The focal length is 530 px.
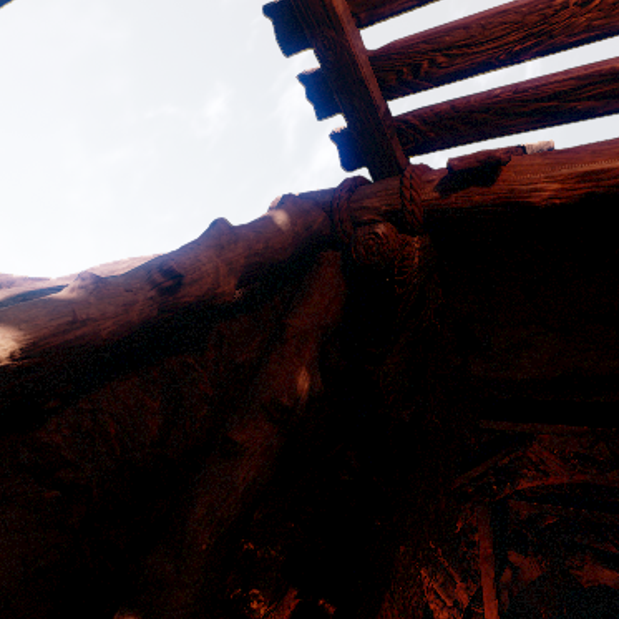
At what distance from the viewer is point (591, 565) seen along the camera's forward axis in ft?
19.2

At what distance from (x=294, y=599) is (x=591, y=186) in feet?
11.9

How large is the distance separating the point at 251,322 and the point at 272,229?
706 mm

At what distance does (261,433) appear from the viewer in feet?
10.1

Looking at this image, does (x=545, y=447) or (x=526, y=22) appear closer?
(x=526, y=22)

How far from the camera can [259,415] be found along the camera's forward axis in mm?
3166

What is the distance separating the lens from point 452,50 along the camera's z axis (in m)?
3.18

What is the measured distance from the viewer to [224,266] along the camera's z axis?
304 centimetres

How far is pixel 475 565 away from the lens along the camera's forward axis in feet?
20.0

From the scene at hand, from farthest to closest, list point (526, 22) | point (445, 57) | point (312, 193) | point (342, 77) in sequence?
point (312, 193), point (342, 77), point (445, 57), point (526, 22)

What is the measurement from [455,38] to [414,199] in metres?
0.97

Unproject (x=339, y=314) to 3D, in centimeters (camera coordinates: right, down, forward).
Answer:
(23, 4, 377)

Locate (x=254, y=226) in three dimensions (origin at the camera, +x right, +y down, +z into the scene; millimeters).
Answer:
(-332, -528, 3450)

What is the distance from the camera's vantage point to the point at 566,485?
6.05m

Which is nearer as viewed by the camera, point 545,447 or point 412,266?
point 412,266

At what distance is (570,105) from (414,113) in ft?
3.28

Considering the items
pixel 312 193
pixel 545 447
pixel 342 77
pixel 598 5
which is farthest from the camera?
pixel 545 447

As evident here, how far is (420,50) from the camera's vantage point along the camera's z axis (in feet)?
10.7

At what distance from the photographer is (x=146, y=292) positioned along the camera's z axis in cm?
264

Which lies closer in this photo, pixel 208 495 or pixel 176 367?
pixel 208 495

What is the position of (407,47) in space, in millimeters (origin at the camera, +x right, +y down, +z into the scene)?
(620, -1627, 3285)

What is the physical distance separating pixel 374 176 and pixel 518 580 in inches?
245

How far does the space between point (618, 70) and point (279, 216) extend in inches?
86.8
